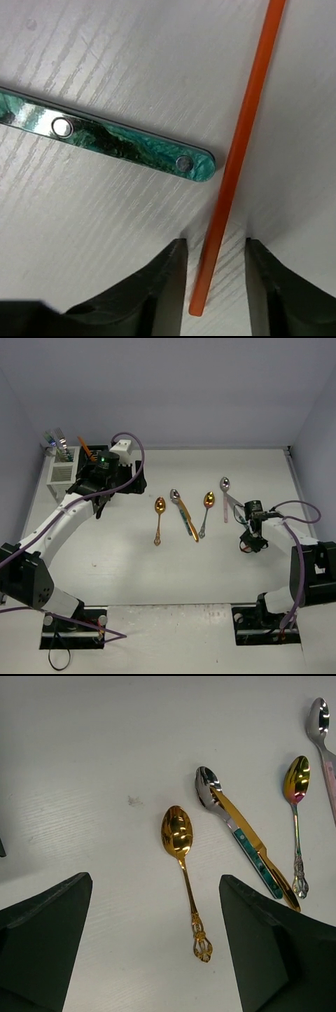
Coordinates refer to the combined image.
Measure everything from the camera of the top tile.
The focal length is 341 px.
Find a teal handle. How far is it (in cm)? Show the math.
Position in the image: (71, 128)
Opposite edges: (71, 144), (80, 113)
Span in pixels = √((80 - 71)² + (144 - 113)²) = 32 px
Actual span ≈ 1.2 cm
Distance from the camera = focal length · actual span / span in pixels = 341 · 1.2 / 32 = 12.8 cm
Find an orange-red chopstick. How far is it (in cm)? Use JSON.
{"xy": [236, 157], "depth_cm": 13.1}
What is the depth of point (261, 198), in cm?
14.0
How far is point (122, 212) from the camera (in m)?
0.144
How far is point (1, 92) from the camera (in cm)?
11.8
